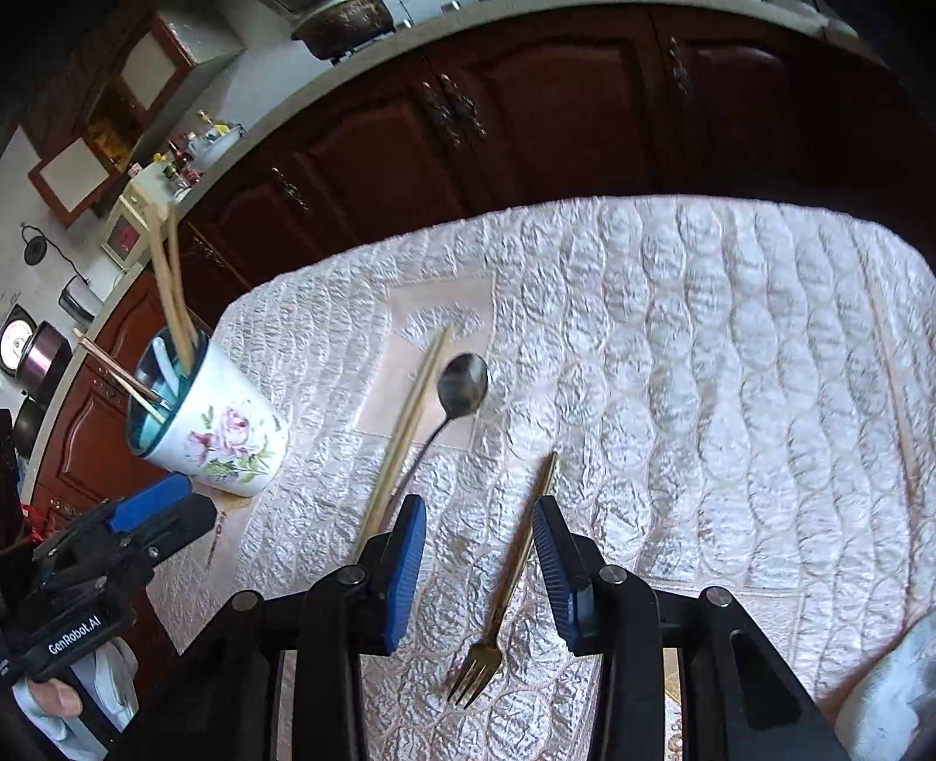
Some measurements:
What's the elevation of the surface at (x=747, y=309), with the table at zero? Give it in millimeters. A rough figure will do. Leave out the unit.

18

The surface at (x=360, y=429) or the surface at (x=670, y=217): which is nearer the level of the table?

surface at (x=360, y=429)

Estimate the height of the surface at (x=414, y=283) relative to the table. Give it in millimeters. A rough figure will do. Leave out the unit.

29

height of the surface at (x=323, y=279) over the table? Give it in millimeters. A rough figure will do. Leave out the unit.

45

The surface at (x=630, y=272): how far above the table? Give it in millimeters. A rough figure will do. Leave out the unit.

26

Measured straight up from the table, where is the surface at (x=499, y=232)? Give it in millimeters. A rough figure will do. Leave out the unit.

47

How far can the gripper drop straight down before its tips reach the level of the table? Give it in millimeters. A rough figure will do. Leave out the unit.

62

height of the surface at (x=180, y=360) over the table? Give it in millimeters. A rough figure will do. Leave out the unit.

124

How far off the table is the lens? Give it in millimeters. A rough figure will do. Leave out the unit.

182

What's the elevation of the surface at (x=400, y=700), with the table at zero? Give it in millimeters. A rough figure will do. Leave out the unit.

0

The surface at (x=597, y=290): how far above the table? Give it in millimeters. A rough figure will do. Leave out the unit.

19

